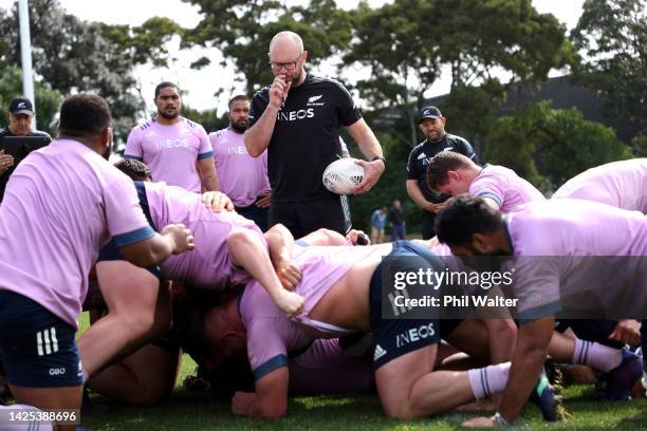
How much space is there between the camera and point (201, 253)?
33.5ft

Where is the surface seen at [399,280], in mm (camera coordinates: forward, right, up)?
(9414, 419, -361)

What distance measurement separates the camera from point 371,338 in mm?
10164

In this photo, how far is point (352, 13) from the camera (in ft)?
258

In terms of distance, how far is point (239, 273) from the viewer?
10289 millimetres

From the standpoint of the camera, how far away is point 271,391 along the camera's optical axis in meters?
9.51

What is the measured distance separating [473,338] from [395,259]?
2.81 ft

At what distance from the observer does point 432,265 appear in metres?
9.77

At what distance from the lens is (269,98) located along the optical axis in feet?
44.7

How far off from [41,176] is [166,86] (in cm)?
953

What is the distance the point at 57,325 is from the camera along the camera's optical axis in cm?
772

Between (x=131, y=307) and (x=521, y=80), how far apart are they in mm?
63529

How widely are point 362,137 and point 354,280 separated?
460 centimetres

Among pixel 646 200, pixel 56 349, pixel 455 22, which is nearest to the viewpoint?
pixel 56 349

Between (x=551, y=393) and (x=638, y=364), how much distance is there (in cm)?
148

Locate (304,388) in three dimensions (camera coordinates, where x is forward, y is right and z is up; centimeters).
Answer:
(1112, -12, -113)

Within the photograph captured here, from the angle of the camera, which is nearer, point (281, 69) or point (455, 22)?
point (281, 69)

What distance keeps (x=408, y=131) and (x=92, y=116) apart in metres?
69.7

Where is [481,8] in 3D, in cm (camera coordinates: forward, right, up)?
(7050, 657, 859)

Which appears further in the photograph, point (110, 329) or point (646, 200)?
point (646, 200)

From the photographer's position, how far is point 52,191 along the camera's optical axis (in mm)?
7723

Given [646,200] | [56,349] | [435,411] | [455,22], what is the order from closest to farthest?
1. [56,349]
2. [435,411]
3. [646,200]
4. [455,22]
